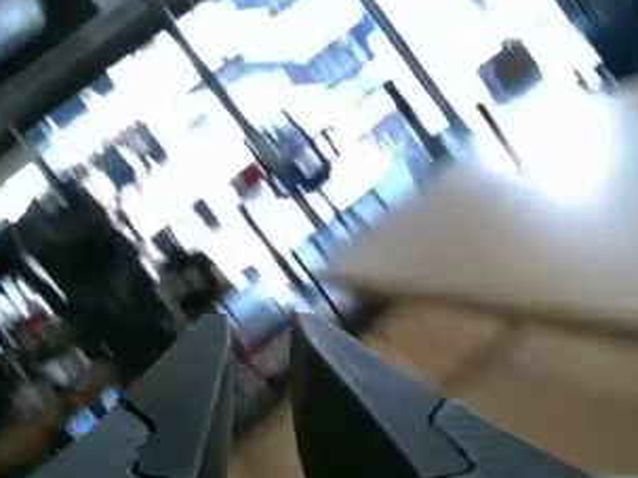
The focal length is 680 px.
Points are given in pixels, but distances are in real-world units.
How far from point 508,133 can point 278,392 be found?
392mm

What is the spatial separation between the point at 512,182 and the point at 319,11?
381.2 centimetres

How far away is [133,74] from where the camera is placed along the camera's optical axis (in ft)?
12.787

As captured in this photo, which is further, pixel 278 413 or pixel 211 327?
pixel 278 413

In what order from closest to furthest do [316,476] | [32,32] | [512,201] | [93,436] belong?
[93,436] < [316,476] < [512,201] < [32,32]

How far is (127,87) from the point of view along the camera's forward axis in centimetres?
390.0

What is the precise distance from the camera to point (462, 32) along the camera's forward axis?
13.488 feet

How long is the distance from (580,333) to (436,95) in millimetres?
4013

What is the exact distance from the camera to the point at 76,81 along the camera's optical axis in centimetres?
384.2

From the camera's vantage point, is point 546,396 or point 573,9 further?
point 573,9

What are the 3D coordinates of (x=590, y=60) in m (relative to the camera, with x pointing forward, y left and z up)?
(4.025, -1.458, 0.980)

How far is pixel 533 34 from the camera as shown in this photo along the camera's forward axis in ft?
13.644

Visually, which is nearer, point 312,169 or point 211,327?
point 211,327

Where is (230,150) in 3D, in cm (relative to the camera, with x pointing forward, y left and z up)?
(401.0, 52.6, 51.9)

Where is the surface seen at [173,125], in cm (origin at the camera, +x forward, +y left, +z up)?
(395.7, 85.5, 66.7)

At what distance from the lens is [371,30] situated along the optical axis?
4.063m

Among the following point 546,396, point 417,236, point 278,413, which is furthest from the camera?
point 278,413

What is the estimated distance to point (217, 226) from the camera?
158.64 inches

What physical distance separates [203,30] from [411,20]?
1.198 m

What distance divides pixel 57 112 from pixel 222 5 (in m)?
1.142

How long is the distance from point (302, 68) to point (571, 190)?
3807mm

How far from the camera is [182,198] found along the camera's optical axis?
3.990 m

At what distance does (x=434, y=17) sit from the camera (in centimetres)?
408.7
